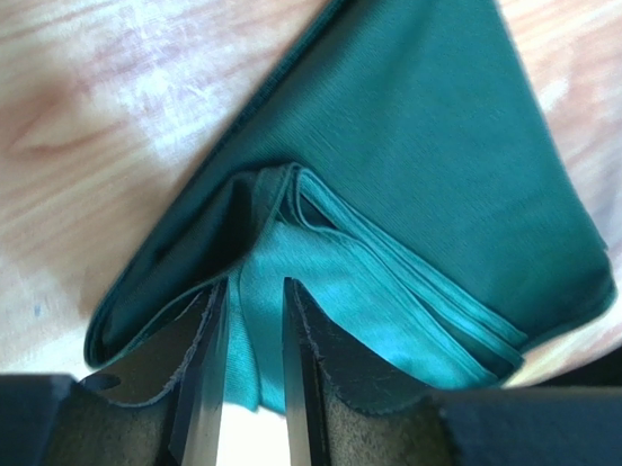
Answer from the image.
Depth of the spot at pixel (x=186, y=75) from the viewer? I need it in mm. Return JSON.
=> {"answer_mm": 127}
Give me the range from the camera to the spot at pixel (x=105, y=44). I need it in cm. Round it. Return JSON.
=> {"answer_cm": 11}
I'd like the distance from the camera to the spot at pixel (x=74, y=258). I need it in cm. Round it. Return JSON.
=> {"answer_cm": 13}
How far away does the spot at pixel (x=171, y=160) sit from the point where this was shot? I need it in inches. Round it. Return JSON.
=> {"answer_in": 5}
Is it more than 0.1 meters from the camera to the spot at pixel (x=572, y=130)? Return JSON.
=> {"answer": true}
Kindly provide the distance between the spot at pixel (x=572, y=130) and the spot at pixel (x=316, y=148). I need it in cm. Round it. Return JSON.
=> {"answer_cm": 14}
